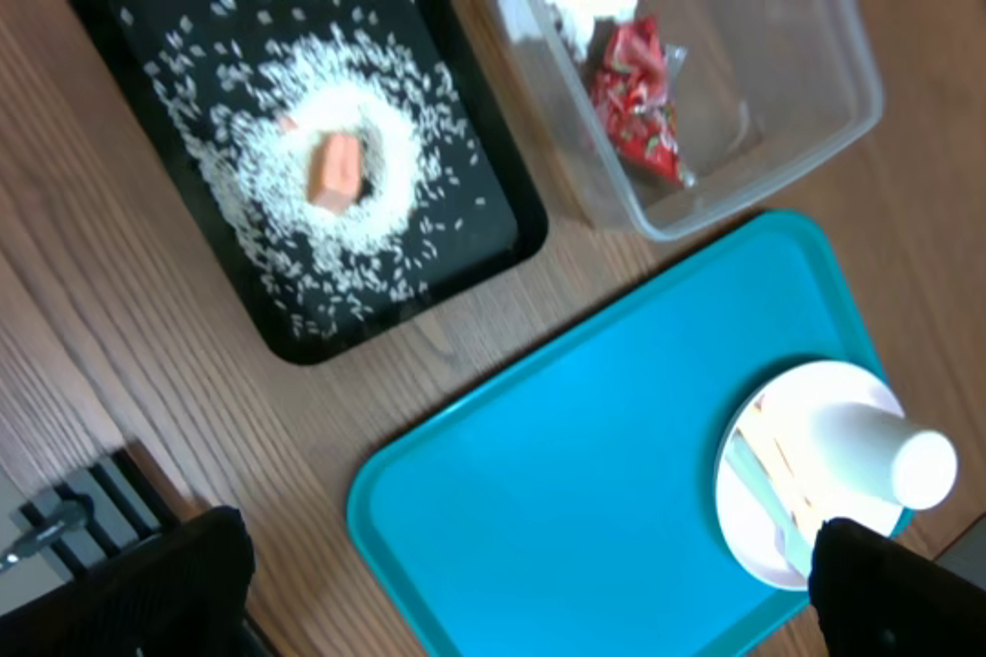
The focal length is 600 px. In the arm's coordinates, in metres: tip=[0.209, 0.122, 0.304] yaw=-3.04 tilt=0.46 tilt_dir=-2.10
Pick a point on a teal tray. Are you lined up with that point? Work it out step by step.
Teal tray: pixel (534, 521)
Spot straight below the gripper: (401, 337)
Error right in the picture ≈ 0.093 m
Error up in the picture ≈ -0.134 m
Picture right, in the arm's axes = (cos(yaw), sin(yaw)) = (cos(-3.04), sin(-3.04)) = (-0.995, -0.101)
Picture up, in the arm's axes = (-sin(yaw), cos(yaw)) = (0.101, -0.995)
Move = error right × picture right + error up × picture up = 0.093 × (-0.995, -0.101) + (-0.134) × (0.101, -0.995) = (-0.106, 0.124) m
New position = tip + move = (0.209, 0.122) + (-0.106, 0.124) = (0.103, 0.246) m
Length of the move = √((-0.106)² + 0.124²) = 0.163 m
Lined up (within 0.02 m)? 0.163 ≥ 0.02, so no
